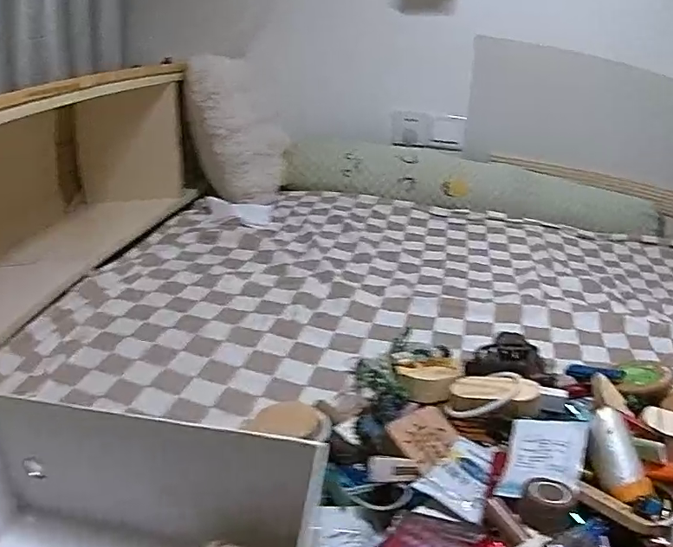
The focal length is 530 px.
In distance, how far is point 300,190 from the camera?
1.202m

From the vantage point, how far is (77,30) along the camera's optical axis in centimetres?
103.1

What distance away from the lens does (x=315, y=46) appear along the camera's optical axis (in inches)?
48.66

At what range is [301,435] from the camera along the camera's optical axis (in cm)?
45.1

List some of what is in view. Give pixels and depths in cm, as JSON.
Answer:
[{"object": "white open box", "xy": [177, 461], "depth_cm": 31.4}]

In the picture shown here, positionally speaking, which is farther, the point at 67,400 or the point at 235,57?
the point at 235,57

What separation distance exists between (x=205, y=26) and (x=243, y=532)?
4.174ft

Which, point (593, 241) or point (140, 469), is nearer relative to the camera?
point (140, 469)

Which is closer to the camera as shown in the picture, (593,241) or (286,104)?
(593,241)

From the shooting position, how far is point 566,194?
1136 mm

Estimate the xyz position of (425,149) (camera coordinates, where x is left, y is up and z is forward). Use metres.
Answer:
(-0.207, 0.307, 1.255)

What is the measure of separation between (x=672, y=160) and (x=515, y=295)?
2.575 ft

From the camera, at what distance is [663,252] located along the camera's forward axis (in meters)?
1.016

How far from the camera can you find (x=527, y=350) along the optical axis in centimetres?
56.0

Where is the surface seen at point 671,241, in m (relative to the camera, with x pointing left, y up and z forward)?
(-0.766, 0.119, 1.067)

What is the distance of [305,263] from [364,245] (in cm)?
14.0

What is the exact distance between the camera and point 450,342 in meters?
0.654

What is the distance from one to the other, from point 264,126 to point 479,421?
80.4 cm
